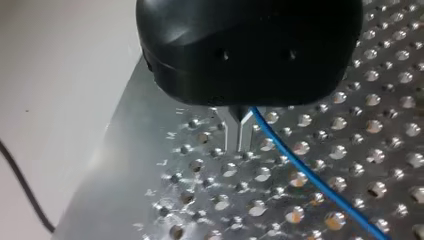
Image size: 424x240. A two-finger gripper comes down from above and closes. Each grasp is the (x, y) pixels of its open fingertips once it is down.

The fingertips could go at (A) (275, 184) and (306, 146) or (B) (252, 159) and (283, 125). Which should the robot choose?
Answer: B

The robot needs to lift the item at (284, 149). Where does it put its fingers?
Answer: [[248, 136], [387, 231]]

